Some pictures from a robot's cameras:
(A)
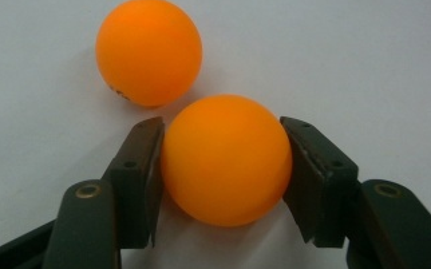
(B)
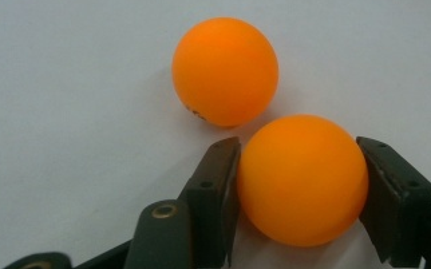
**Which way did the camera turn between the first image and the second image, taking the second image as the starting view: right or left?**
right

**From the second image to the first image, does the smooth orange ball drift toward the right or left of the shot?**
left

